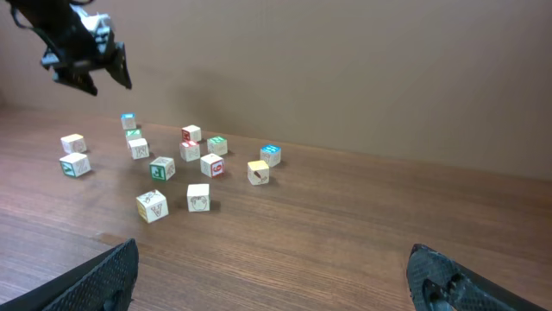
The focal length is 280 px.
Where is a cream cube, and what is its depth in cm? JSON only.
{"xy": [152, 199], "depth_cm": 38.2}
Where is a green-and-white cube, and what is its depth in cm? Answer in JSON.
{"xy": [161, 167], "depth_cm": 47.4}
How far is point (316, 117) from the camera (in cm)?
61.2
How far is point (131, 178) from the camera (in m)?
0.487
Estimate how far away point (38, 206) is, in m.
0.405
